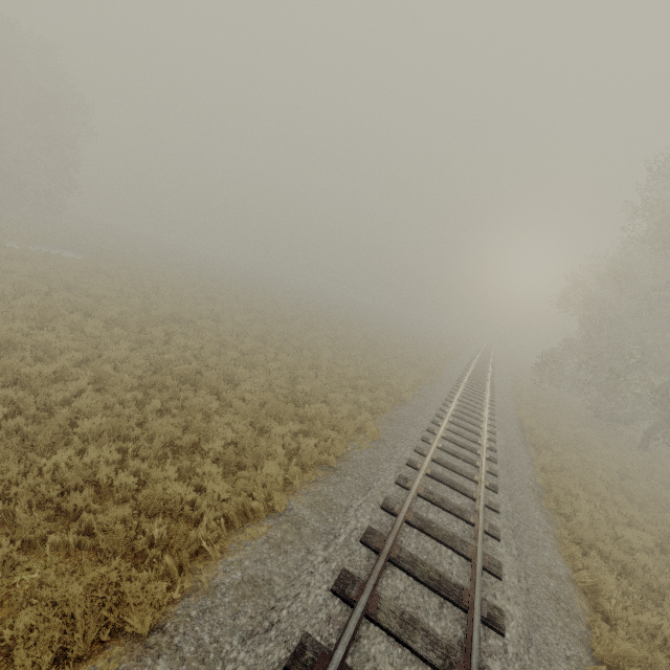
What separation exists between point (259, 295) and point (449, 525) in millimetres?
30920

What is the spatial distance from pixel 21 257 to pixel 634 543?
30705mm

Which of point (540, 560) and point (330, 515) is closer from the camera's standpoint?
point (330, 515)

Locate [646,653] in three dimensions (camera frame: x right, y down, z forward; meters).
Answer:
(5.69, 5.83, 6.12)

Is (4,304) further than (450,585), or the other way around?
(4,304)

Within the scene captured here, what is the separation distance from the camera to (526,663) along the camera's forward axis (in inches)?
191

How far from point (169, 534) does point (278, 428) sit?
4.17 metres

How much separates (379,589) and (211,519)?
3.07 meters

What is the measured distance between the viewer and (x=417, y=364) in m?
24.5

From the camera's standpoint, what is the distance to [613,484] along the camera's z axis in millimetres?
14438

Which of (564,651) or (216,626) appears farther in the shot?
(564,651)

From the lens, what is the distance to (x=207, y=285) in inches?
1189

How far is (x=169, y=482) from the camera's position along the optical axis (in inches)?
242

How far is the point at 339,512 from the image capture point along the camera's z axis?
686 cm

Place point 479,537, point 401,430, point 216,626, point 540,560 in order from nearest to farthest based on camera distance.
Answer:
point 216,626
point 479,537
point 540,560
point 401,430

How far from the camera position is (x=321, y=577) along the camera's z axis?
16.9ft

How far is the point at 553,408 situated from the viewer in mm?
26453

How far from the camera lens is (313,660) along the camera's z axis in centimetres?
396

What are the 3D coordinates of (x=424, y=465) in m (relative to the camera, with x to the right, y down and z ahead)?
(2.44, 3.56, 9.14)

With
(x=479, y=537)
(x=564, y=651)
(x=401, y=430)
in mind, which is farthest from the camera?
(x=401, y=430)

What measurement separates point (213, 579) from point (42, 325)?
1192 cm

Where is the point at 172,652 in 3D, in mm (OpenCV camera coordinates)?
(-1841, 3594, 3789)
